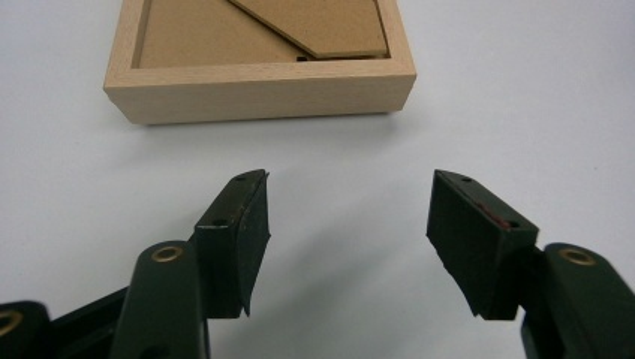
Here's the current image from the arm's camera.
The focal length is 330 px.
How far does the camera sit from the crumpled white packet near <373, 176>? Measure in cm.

Not in view.

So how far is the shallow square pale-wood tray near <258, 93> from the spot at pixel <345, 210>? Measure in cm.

5.9

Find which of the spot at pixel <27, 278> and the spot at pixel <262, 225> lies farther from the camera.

spot at pixel <27, 278>

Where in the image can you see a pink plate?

Pink plate not visible.

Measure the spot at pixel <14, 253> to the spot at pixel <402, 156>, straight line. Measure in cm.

15.8

